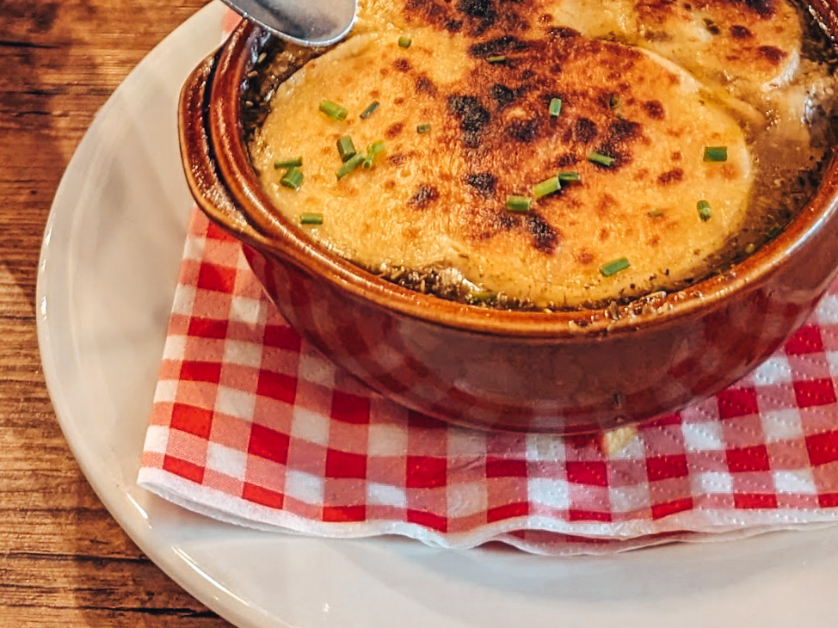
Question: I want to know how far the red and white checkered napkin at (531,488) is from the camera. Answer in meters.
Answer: 0.313 m

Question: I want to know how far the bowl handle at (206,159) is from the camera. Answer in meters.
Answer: 0.293 m

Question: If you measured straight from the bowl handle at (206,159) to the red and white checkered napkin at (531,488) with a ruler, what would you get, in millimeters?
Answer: 96 mm

